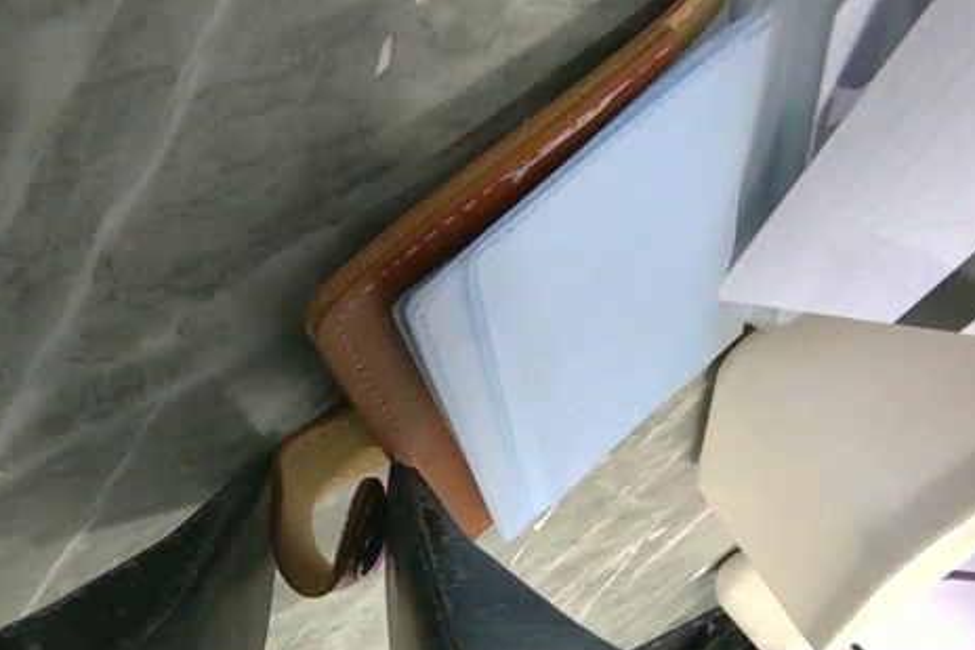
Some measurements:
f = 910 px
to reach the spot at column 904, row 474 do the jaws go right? Yes
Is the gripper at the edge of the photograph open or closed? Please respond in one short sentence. The gripper is open, with a gap between its jaws.
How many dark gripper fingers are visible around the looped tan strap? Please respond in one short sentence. Two dark gripper fingers are visible.
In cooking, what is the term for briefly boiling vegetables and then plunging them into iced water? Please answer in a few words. Blanching and shocking
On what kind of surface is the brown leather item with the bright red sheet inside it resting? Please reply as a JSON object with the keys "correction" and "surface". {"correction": "The sheet inside the brown leather item is pale blue, not bright red.", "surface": "a grey-green surface with a marble-like pattern"}
